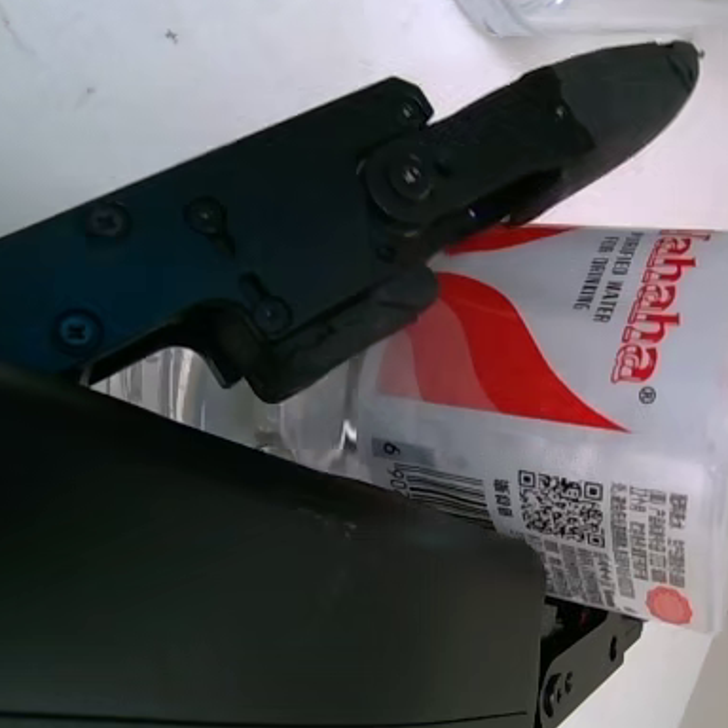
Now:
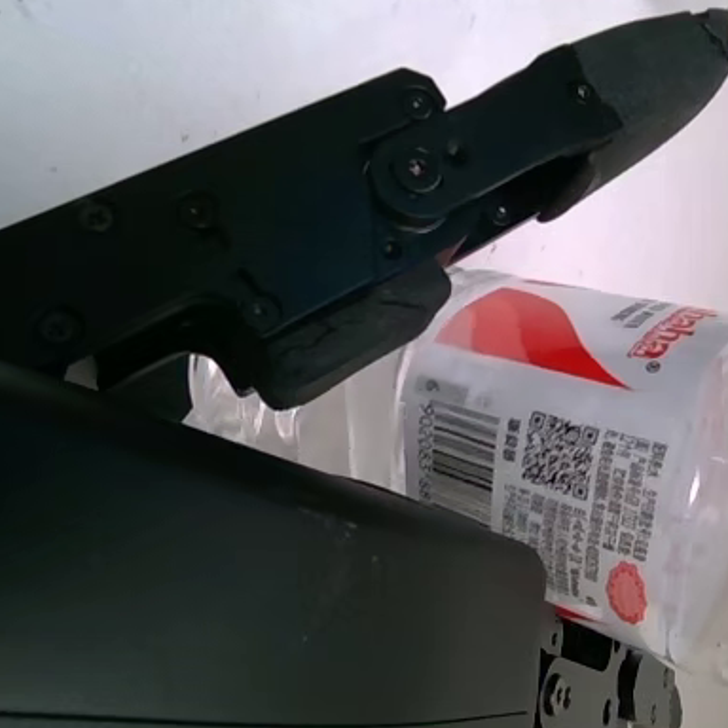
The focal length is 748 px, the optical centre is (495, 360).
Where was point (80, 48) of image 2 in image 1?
out of view
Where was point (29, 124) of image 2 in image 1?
out of view
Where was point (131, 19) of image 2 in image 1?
out of view
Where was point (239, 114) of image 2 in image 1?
out of view
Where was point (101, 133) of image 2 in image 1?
out of view
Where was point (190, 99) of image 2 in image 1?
out of view
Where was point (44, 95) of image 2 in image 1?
out of view
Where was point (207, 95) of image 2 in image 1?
out of view
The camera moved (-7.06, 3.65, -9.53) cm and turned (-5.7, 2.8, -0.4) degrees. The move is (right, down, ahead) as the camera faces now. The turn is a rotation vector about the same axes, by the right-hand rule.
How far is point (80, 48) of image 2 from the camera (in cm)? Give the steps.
In image 1: out of view, so can't triangulate
Estimated depth ≈ 12.7 cm
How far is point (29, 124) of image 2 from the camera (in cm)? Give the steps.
In image 1: out of view, so can't triangulate
Estimated depth ≈ 12.4 cm
